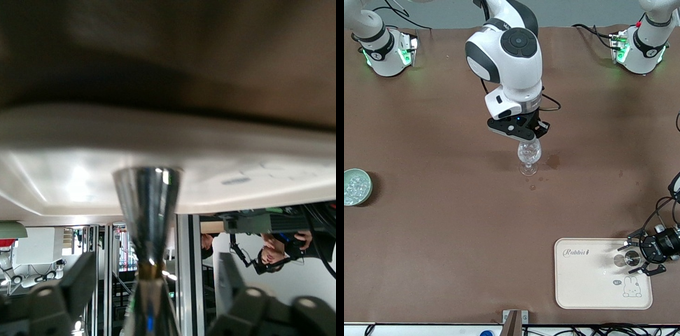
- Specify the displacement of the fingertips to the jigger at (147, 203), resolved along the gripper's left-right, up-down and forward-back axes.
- Left by 0 centimeters, up by 5 centimeters, back by 2 centimeters.
